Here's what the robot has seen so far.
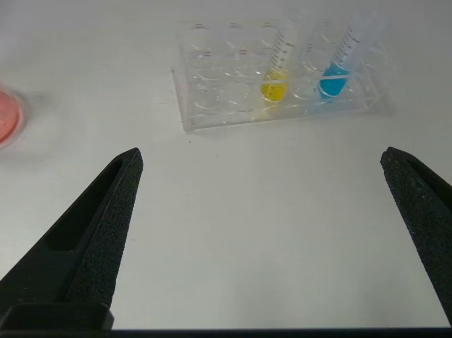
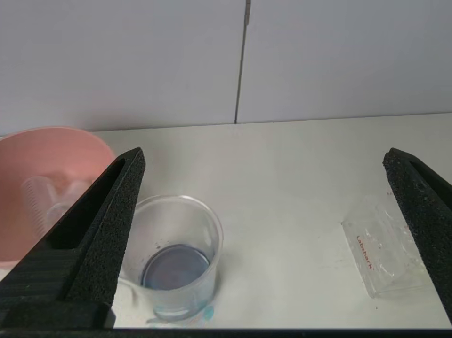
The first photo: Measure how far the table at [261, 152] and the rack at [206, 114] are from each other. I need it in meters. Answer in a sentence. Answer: The distance is about 0.076 m.
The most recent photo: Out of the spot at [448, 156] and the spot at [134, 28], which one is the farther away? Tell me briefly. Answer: Farther: the spot at [448, 156]
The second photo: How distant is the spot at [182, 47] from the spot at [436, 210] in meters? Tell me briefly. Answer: Just about 0.320 m.
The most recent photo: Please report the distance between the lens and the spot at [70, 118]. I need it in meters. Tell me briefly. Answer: Estimated at 0.405 m.
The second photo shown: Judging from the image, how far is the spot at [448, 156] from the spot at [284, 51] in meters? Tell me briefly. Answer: Roughly 0.299 m.
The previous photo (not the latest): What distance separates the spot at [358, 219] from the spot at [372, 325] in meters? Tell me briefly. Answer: ~0.105 m
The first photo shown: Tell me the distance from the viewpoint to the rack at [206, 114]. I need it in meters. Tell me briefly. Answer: Depth: 0.350 m.
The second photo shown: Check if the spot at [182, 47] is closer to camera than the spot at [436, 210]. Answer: nope
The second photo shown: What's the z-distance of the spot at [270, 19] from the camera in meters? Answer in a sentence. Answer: Its depth is about 0.331 m.
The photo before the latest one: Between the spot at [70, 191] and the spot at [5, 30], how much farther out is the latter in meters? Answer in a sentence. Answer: My estimate is 0.060 m.
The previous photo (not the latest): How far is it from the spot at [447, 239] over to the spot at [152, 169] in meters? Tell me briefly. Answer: Roughly 0.274 m in a straight line.
